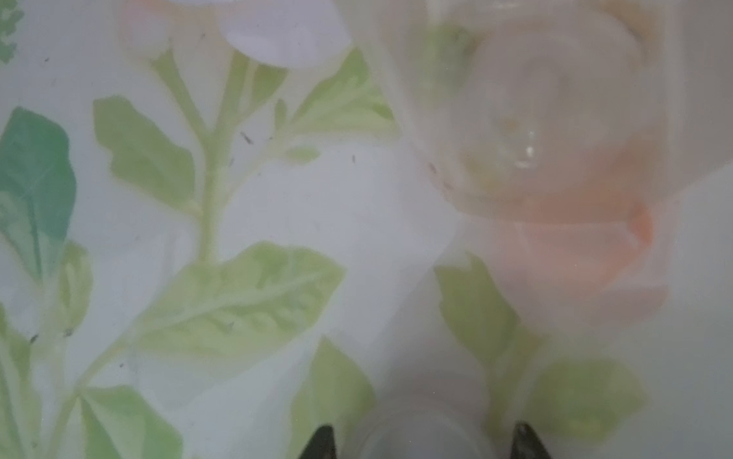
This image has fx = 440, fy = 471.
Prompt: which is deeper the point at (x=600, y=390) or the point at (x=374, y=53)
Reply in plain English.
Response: That's the point at (x=374, y=53).

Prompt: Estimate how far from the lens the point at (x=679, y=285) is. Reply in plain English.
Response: I'd estimate 9.2 centimetres.

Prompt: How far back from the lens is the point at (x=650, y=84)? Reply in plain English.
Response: About 9.8 centimetres from the camera.

